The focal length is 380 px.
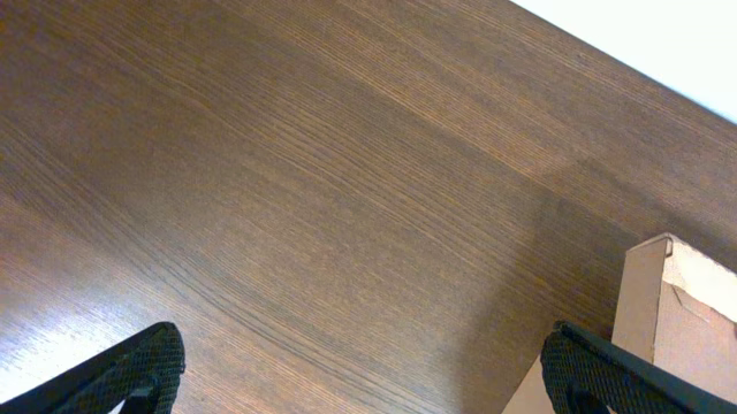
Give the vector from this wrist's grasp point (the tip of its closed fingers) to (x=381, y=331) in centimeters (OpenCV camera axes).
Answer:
(1.2, 8.7, 27.0)

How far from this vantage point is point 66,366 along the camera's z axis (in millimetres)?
363

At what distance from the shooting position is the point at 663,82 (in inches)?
14.68

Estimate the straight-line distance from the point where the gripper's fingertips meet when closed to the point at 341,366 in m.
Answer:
0.296

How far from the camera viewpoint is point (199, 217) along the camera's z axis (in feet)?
1.213

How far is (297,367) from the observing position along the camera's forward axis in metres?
0.364

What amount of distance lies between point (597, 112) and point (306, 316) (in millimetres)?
356

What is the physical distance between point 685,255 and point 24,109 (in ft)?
2.057

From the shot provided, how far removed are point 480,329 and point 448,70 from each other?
0.854ft

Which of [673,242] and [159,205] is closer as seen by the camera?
[673,242]

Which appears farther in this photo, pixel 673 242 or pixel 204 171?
pixel 204 171

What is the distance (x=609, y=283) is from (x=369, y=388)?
0.260 meters

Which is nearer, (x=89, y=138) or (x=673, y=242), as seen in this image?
(x=673, y=242)

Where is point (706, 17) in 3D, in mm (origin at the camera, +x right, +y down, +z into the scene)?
(263, -149, 290)

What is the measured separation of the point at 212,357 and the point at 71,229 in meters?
0.190

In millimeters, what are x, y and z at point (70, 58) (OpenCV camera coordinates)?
(-305, -153, 376)

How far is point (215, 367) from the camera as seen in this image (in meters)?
0.363

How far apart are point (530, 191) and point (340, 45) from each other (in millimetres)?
241

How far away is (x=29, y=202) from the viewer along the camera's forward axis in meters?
0.369

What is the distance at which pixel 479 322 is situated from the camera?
0.366 metres

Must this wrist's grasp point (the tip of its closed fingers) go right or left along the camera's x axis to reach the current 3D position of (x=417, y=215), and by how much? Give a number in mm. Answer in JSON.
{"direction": "right", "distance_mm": 47}

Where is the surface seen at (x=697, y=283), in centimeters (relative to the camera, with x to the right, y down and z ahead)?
(27.9, 6.4, 31.6)

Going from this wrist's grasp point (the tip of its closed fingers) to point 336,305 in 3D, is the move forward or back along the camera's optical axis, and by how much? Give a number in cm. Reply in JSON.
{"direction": "forward", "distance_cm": 27.1}

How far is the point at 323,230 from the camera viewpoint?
37.0cm

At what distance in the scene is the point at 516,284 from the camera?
1.208ft
